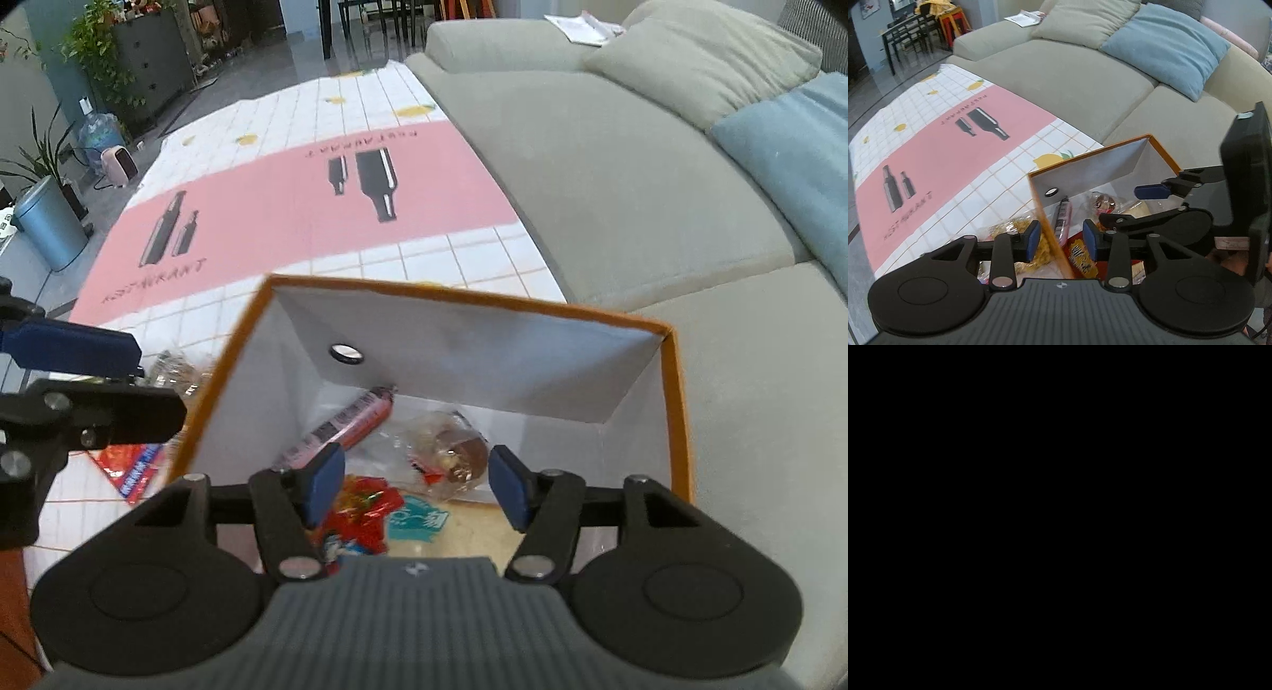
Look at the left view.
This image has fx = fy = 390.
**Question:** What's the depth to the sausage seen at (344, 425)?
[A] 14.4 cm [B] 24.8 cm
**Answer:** B

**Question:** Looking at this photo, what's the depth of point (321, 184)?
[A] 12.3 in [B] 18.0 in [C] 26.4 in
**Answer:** B

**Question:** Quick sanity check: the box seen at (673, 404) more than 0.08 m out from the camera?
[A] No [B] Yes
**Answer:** B

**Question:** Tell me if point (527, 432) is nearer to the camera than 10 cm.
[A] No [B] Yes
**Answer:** A

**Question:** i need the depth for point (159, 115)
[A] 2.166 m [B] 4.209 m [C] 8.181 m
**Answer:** A

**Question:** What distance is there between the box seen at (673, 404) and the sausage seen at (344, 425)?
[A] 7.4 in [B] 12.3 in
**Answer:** A

